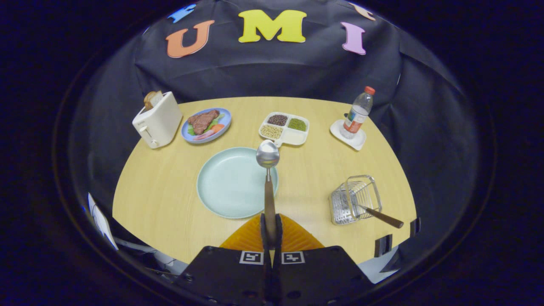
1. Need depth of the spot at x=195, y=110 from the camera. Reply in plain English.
Its depth is about 57.7 centimeters.
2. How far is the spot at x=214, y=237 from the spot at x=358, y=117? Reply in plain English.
Around 57.2 centimeters.
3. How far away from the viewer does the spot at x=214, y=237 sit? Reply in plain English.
I'd say 24.2 centimeters.
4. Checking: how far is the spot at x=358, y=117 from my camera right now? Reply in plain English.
That's 37.5 centimeters.
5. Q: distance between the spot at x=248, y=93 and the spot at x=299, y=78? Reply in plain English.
approx 32.2 centimeters
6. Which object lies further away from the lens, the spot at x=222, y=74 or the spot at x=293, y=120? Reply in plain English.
It's the spot at x=222, y=74.
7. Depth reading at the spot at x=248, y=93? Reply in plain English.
It's roughly 73.3 centimeters from the lens.
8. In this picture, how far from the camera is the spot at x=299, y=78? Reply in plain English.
That's 66.6 centimeters.
